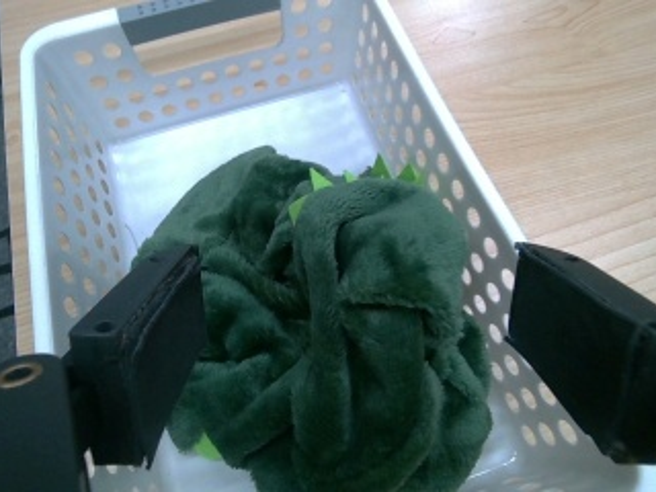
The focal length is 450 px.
The depth at the point at <195, 193> is 23 cm.
The distance from the camera to the point at <320, 150> is 27 cm.
Going straight from the point at <128, 126> to the point at <320, 150> covers 11 cm.
